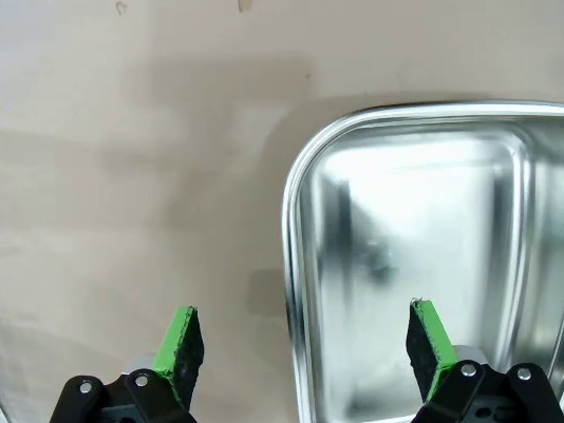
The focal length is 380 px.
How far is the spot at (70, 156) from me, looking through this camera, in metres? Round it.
0.15 metres.
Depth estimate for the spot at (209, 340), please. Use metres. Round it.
About 0.18 metres from the camera.
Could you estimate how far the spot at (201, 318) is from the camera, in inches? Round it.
Maybe 7 inches.
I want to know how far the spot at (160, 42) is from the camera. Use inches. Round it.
Somewhere near 6 inches.
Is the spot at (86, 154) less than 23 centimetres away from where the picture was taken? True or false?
True
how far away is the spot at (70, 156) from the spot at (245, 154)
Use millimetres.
About 82 millimetres, straight-line.
